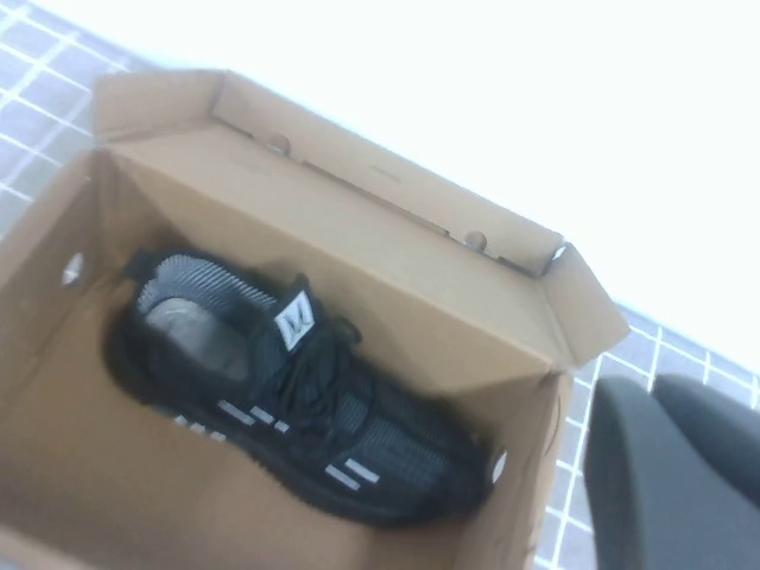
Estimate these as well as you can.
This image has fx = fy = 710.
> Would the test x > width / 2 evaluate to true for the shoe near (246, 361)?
no
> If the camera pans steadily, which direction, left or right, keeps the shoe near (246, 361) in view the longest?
left
